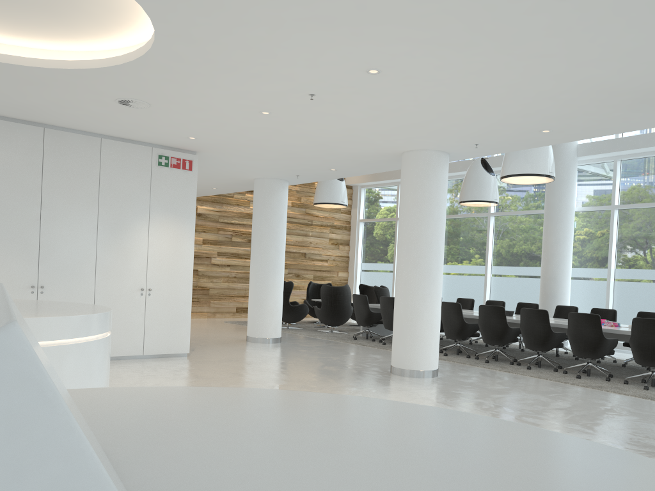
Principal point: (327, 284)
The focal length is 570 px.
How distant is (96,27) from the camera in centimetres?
476

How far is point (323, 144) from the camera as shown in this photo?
7691 mm

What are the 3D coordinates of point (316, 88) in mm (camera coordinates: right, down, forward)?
(-100, -1864, 5385)

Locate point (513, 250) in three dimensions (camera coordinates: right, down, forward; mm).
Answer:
(4785, -889, 14609)

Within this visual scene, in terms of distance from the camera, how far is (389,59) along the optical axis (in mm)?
4588

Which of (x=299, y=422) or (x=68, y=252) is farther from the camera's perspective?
(x=68, y=252)

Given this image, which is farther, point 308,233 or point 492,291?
point 308,233

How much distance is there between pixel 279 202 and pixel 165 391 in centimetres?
929

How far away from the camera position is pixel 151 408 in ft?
4.50

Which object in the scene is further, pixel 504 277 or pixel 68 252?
pixel 504 277

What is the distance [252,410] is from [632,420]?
5635mm

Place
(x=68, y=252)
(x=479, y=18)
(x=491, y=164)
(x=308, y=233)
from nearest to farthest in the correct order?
(x=479, y=18) → (x=68, y=252) → (x=491, y=164) → (x=308, y=233)

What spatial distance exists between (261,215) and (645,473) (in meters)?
9.87

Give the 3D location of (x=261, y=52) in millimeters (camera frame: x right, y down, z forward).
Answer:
(-532, -1871, 4559)

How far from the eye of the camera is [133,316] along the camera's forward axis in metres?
8.06

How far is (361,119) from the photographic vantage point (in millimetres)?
6380

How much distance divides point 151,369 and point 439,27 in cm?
544

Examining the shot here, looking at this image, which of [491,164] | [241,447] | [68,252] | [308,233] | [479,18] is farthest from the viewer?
[308,233]

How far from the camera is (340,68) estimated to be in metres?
4.84

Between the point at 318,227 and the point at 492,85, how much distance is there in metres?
12.7

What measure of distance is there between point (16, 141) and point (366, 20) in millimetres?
5238

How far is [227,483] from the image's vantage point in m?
0.91

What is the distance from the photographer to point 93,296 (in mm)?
7717
